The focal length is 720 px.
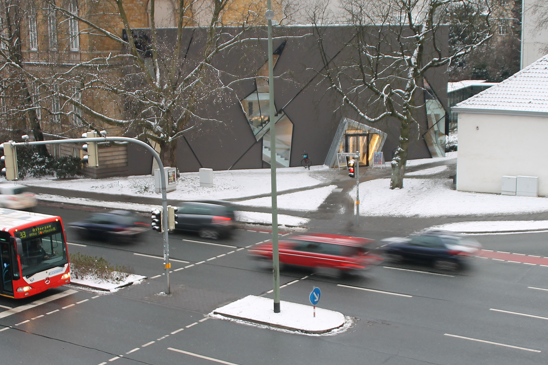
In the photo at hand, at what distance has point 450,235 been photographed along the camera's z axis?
25770 mm

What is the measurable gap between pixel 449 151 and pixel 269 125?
2040 cm

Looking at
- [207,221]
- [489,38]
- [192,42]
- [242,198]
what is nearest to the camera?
[207,221]

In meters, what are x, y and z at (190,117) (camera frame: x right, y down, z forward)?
(-5.12, -3.97, 44.45)

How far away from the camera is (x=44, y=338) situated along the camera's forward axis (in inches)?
733

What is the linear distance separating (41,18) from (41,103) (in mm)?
9364

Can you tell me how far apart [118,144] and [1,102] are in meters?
7.95

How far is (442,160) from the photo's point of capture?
172ft

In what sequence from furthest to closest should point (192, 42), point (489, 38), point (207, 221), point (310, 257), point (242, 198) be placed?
point (489, 38) → point (192, 42) → point (242, 198) → point (207, 221) → point (310, 257)

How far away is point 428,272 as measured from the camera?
24608mm

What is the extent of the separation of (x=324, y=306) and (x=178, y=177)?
25.4 m

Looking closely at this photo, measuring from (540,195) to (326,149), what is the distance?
1803 cm

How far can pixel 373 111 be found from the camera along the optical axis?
1904 inches

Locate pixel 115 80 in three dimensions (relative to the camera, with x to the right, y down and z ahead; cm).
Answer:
(-953, -612, 4368)

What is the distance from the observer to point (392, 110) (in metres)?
39.0

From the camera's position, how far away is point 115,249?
2901 centimetres

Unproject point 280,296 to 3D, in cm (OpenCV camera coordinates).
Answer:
(21, 352, 2202)

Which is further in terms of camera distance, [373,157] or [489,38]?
[489,38]

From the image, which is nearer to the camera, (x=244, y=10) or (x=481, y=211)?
(x=481, y=211)

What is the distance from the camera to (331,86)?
4105 cm

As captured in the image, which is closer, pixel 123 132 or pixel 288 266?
pixel 288 266

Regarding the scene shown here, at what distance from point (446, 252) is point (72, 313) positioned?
12.5 metres

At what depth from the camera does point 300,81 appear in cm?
4927
